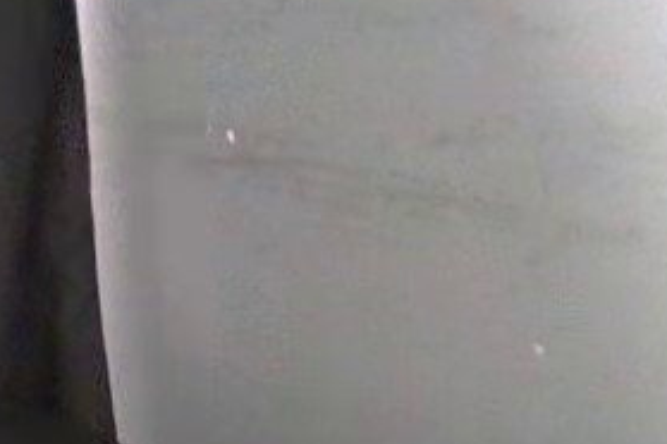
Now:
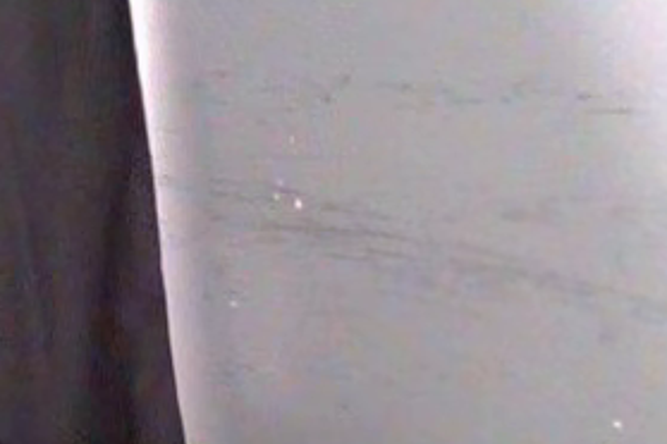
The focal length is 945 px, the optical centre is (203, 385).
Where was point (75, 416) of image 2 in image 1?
out of view
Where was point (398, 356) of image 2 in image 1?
[325, 289]
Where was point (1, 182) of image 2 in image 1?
out of view
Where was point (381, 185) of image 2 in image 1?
[314, 113]
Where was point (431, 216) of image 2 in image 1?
[362, 143]
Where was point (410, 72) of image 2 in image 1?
out of view
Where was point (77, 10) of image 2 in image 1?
out of view
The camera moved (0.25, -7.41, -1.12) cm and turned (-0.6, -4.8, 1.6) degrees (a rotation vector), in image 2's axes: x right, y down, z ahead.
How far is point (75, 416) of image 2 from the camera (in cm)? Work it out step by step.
Same point in image 1: out of view, so can't triangulate
Depth by eye ≈ 100.4 cm
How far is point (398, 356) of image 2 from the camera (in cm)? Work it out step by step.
Same point in image 1: (325, 289)
Lens distortion: small
With the camera's turn undone = (325, 289) rotated by (0.6, 4.8, -1.6) degrees = (404, 273)
Parallax in y = 273 - 356 = -83 px
Pixels from centre = 273 - 385 = -112 px
Depth = (focal length * move down - pixels from centre * move ahead) / parallax = (945 * (-7.41) - (-112) * (-1.12)) / (-83) = (-7002.45 - 125.44) / (-83) = -7127.89 / (-83) = 85.9 cm
